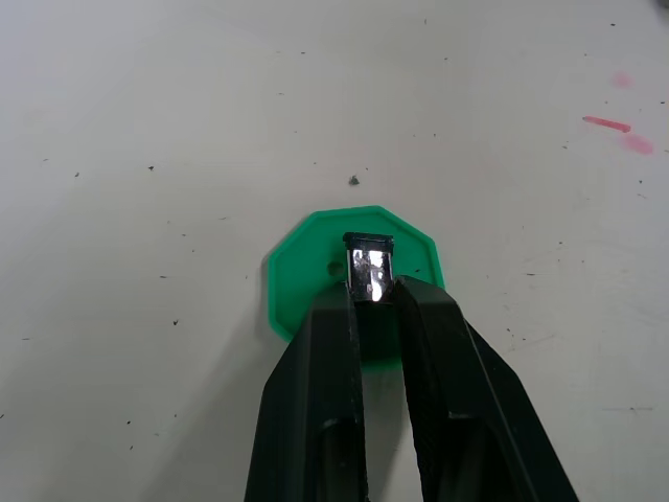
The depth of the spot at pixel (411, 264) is 114 millimeters.
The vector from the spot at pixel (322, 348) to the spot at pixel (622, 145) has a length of 131 millimeters.
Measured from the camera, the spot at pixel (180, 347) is 109 millimeters away.
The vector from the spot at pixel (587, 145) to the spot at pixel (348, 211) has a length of 86 millimeters.
